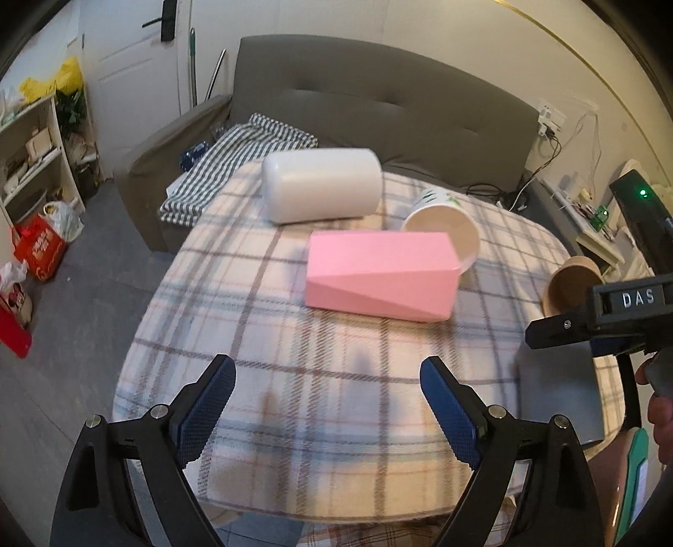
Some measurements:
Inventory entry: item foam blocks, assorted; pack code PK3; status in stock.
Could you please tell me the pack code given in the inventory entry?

PK3

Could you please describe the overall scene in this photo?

This is an indoor room with a table covered in a plaid cloth, seen from above a dark two-fingered gripper. Several objects, including a pink block and a white rounded cylinder, are in view. A door and cluttered shelves can be seen on the left.

The spot at pixel (417, 253) and the striped cloth seen at (236, 156): which of them is farther from the lens?

striped cloth seen at (236, 156)

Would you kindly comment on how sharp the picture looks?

The picture looks slightly soft, but the main objects are still easy to make out.

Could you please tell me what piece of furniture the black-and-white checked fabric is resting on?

The grey sofa

Is it the grey sofa seen at (379, 110) or the spot at pixel (377, 245) that's farther from the camera?

grey sofa seen at (379, 110)

